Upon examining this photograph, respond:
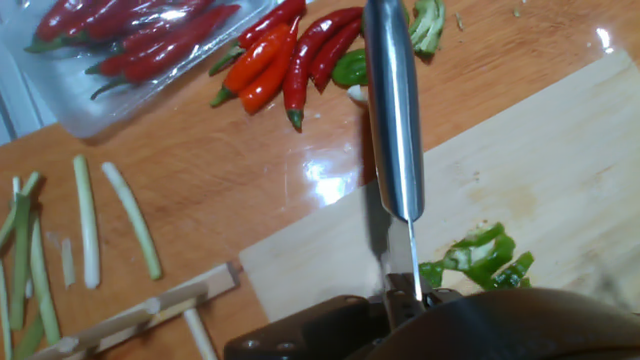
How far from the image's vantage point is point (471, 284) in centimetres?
31.7

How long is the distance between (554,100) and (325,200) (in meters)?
0.190

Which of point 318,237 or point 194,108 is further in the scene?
point 194,108

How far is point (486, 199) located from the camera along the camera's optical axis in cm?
33.4

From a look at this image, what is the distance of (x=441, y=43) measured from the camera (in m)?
0.367

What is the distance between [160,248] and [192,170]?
6.5 centimetres

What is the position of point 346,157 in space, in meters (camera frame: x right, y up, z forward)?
(0.016, 0.019, 0.357)

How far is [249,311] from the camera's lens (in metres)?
0.343

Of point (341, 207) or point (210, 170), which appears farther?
point (210, 170)

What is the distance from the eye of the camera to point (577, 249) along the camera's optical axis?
32.7cm

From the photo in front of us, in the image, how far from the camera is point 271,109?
0.364m

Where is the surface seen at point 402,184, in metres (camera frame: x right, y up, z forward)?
(0.030, -0.001, 0.177)

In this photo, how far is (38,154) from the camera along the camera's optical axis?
1.192ft

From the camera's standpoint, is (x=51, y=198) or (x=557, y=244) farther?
(x=51, y=198)

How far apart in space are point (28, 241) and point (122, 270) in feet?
0.243

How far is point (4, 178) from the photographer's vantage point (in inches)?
14.20

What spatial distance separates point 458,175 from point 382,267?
0.089 m

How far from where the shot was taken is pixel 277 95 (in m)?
0.365

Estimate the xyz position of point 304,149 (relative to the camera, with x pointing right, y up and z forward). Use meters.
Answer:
(-0.017, 0.026, 0.359)

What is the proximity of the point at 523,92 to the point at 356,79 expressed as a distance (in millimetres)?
133

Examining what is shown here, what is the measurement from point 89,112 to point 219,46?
113mm
